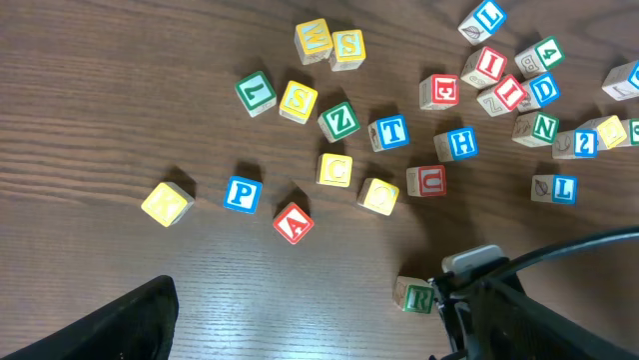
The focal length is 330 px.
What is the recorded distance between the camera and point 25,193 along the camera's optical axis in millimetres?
307

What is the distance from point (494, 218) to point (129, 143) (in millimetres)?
406

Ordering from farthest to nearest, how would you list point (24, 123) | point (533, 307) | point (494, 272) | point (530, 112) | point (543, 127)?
point (530, 112)
point (543, 127)
point (24, 123)
point (494, 272)
point (533, 307)

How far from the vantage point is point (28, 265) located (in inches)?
12.09

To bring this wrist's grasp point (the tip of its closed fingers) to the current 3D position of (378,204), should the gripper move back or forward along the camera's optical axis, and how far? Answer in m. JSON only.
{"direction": "forward", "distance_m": 0.231}

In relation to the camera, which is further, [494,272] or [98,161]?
[98,161]

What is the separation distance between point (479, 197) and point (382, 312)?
6.76 inches

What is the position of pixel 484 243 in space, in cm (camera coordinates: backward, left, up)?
(-37.5, -18.9, -7.3)

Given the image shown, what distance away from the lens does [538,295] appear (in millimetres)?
385

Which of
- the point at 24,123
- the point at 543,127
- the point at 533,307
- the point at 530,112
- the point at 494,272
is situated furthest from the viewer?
the point at 530,112

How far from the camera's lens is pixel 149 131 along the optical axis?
0.324 m

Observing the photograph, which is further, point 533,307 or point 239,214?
point 239,214

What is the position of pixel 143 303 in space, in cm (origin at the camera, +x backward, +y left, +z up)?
(-8.0, 4.4, -3.0)

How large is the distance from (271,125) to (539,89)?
29.6 cm

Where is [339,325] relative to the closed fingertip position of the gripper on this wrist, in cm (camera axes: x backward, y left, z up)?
(-25.5, -2.0, -12.3)

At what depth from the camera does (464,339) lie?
10.07 inches

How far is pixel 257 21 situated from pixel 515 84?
285 millimetres

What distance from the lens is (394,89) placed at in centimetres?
36.1

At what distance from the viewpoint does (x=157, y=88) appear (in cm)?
32.5

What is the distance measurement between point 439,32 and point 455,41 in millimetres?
22

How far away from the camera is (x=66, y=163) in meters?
0.313

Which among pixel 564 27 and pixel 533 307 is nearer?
pixel 533 307

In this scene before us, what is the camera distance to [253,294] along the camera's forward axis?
0.337 metres

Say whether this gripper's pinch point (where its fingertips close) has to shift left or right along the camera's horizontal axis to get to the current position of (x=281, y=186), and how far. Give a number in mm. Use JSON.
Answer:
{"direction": "left", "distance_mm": 42}

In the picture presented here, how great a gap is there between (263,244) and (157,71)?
0.206 meters

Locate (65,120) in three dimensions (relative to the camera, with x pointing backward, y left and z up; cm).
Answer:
(-31.3, 25.0, 5.8)

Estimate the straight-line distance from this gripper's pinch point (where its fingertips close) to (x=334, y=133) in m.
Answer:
0.239
